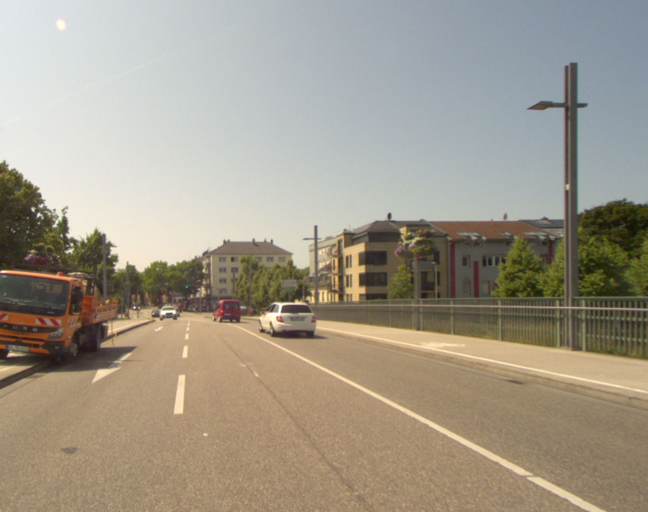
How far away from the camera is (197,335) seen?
19.4 metres

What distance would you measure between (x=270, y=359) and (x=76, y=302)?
5263mm

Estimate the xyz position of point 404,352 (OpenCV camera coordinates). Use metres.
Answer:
(2.11, 2.79, 13.42)

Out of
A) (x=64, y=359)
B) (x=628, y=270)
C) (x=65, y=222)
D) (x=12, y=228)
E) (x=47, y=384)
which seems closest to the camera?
(x=47, y=384)

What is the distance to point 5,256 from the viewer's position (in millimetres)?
36695

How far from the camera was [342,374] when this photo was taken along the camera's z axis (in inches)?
382

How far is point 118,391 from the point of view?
7145 millimetres

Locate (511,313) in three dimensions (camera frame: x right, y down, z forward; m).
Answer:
(5.14, 1.75, 14.58)

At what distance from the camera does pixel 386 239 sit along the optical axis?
204 feet

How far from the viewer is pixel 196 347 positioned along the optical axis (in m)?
14.4

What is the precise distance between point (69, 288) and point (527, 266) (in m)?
44.3

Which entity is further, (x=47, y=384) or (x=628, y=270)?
(x=628, y=270)

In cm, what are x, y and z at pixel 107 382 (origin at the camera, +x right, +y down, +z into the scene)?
(-436, 254, 806)

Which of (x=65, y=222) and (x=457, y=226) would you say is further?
(x=457, y=226)

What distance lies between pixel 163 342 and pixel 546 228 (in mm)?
63437

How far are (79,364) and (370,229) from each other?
5439 centimetres

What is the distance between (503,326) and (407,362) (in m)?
4.16

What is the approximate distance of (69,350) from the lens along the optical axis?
30.5ft

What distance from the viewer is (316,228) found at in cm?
3423

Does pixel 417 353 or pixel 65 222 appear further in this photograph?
pixel 65 222

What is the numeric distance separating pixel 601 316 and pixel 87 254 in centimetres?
4132

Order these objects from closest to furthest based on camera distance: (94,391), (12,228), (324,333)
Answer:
(94,391) → (324,333) → (12,228)

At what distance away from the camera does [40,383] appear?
7.73 m
